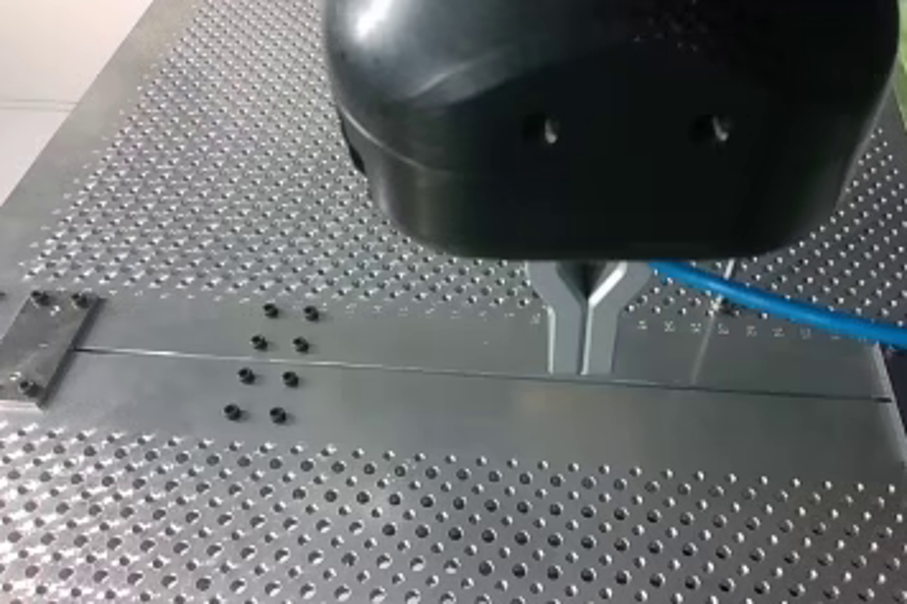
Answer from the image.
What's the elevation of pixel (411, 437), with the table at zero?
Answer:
Its height is 0.0cm.
